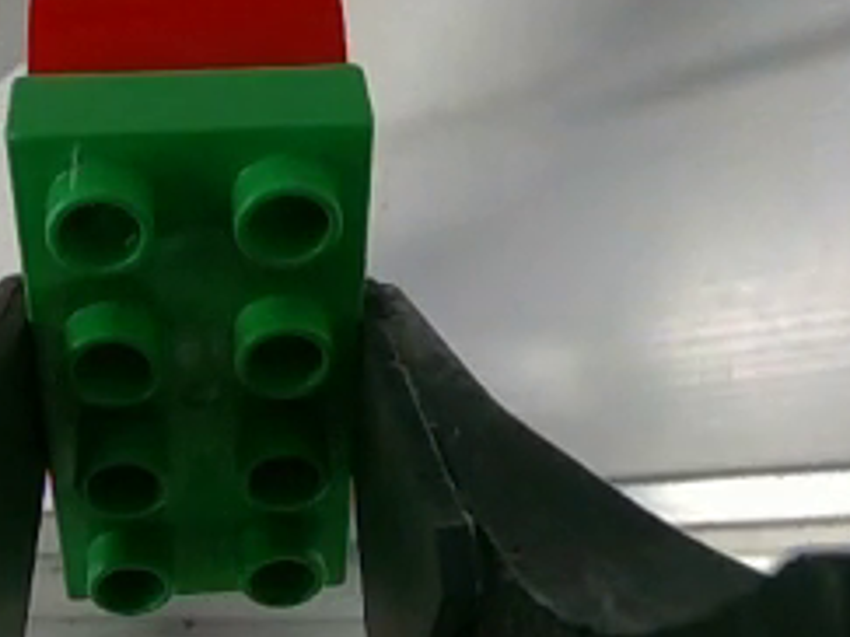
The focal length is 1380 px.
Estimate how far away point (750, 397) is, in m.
0.427
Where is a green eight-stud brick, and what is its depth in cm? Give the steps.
Location: (194, 330)
Edges: (40, 346), (358, 334)
Size in the image = √((358 - 40)² + (346 - 334)²) = 318 px
True size ≈ 3.0 cm
Depth = focal length × true size / size in the image = 1380 × 3.0 / 318 = 13.0 cm
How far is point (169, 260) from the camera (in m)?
0.126
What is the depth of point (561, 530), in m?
0.082
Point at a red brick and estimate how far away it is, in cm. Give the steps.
Location: (187, 15)
Edges: (28, 23), (343, 14)
Size in the image = √((343 - 28)² + (23 - 14)²) = 315 px
True size ≈ 3.1 cm
Depth = focal length × true size / size in the image = 1380 × 3.1 / 315 = 13.6 cm
